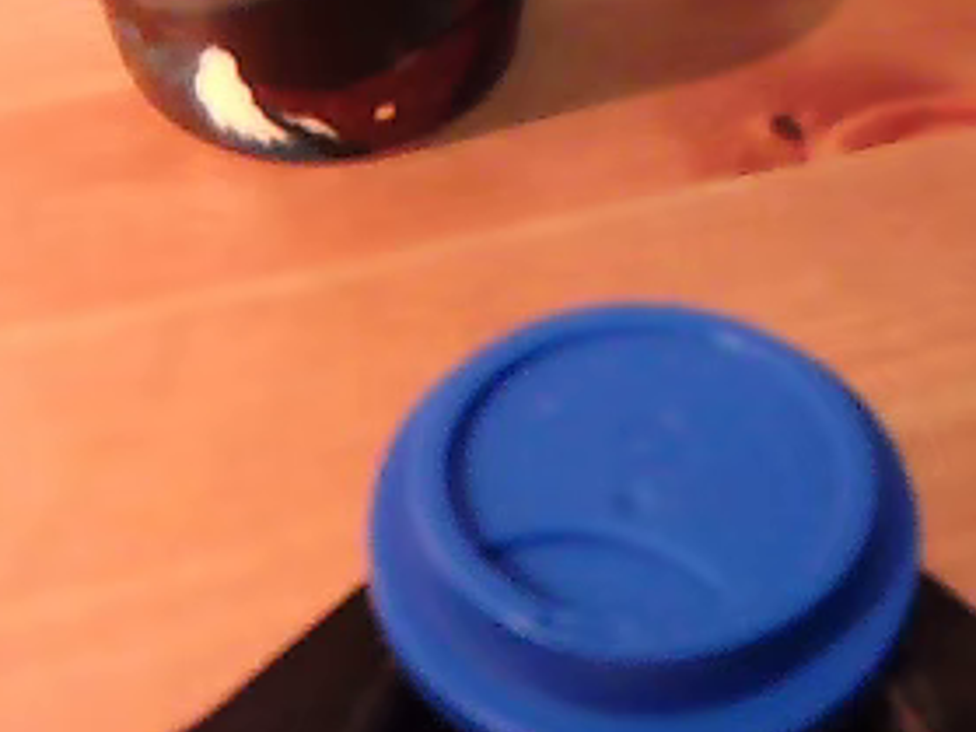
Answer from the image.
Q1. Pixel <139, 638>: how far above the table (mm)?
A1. Around 0 millimetres.

